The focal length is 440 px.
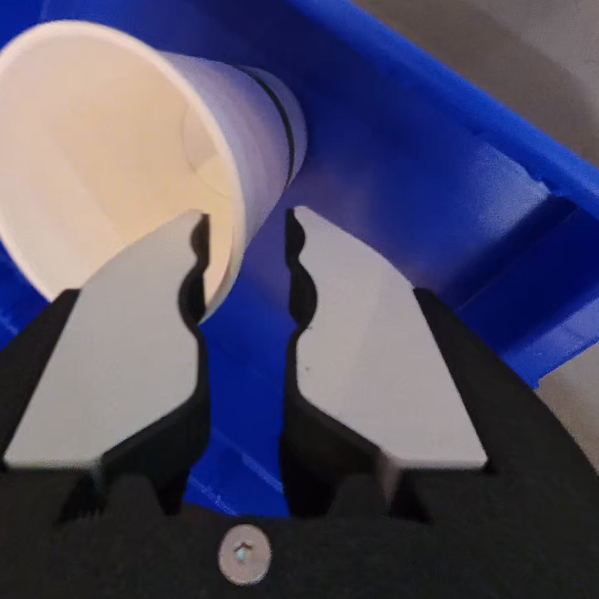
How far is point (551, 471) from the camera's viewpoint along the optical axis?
6.9 cm

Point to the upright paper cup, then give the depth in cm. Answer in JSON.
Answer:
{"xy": [124, 153], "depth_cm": 15.4}

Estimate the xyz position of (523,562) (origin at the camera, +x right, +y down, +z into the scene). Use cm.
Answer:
(2.5, 3.0, 5.9)

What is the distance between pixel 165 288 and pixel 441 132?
0.143 m

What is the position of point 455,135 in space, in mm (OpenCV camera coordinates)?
(62, -68, 183)

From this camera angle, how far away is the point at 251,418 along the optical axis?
26.2 cm

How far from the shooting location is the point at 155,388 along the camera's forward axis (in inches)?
2.84

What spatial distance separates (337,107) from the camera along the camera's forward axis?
0.190m

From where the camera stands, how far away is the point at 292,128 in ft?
0.562

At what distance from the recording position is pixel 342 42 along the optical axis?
0.581 ft

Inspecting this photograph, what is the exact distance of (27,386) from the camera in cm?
7.0

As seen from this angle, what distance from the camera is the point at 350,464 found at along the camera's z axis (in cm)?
7.2
